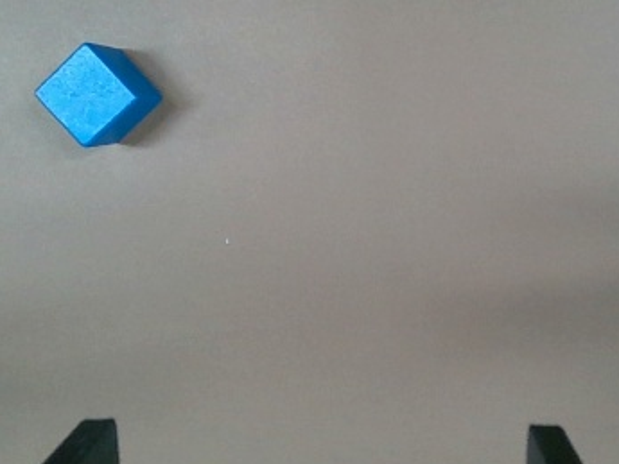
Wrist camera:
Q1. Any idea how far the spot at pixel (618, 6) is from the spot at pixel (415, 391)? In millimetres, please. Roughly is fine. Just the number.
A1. 307

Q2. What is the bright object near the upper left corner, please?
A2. It is a blue block.

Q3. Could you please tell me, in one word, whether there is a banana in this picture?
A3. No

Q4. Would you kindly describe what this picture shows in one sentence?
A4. A blue block sits on a plain greyish-beige surface, with the dark tips of a gripper visible at the bottom corners.

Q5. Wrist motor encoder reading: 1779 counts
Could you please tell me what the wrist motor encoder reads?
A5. 1779 counts

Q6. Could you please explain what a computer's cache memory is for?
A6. Cache memory keeps frequently used data close to the processor so it can be accessed quickly.

